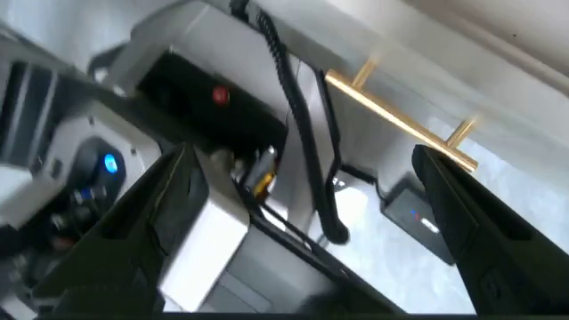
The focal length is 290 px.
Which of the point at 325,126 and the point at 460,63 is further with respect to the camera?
the point at 325,126

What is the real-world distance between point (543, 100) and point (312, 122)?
0.319m

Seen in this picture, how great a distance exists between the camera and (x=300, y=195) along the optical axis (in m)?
0.488

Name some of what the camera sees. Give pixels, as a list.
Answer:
- gold bar handle [398,118]

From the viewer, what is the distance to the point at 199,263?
0.899ft

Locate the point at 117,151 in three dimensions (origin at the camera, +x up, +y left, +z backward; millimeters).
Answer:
(9, 171, -295)

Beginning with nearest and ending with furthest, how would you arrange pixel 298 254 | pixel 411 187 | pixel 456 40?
pixel 456 40 → pixel 298 254 → pixel 411 187

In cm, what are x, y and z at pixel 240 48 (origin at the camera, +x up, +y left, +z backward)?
(18.0, 7.0, -46.7)

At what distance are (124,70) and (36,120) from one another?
201 millimetres

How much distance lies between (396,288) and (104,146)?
27.59 inches

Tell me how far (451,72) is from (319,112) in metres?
0.295

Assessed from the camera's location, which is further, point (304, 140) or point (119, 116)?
point (304, 140)

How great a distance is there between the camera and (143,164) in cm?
29.0

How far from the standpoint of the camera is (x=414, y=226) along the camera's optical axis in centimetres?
65.3

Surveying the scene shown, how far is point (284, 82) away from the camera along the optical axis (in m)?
0.439

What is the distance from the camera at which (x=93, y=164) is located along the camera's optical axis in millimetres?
304

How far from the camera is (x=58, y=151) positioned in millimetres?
301

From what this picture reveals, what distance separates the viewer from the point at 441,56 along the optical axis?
16.1cm
